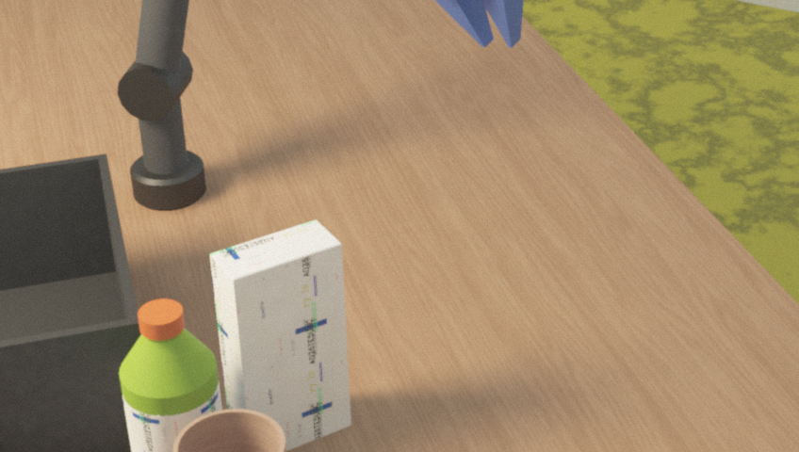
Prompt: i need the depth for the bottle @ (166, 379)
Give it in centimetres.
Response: approx. 92.5 centimeters

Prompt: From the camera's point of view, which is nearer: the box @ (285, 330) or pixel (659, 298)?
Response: the box @ (285, 330)

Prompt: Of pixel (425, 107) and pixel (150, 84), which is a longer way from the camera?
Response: pixel (425, 107)

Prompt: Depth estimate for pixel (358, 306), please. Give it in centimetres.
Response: approx. 119.7 centimeters

